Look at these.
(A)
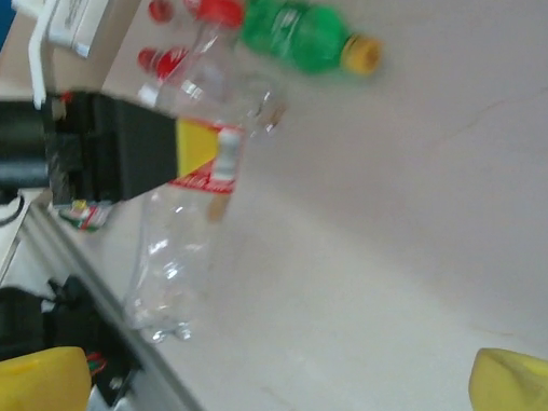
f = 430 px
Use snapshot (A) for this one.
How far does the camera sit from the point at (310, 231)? The depth is 15.2 inches.
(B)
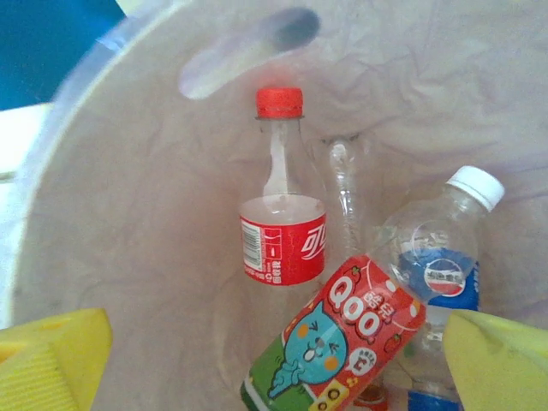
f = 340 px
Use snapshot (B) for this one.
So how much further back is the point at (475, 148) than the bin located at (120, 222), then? Estimated 1.5 inches.
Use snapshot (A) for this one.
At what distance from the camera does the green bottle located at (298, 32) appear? Somewhere near 14.5 inches.
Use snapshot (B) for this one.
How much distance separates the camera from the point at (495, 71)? Its depth is about 6.9 inches.
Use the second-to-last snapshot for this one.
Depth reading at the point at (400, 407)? That's 12.1 inches.
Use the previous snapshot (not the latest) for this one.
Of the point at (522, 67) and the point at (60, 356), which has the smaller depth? The point at (60, 356) is closer to the camera.
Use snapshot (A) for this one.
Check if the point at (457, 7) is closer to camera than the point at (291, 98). yes
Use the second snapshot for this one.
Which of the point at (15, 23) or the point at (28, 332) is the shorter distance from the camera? Closer: the point at (28, 332)
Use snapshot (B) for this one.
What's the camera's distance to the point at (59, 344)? Somewhere near 2.9 inches.
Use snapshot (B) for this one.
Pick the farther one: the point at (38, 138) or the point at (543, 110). It would be the point at (543, 110).
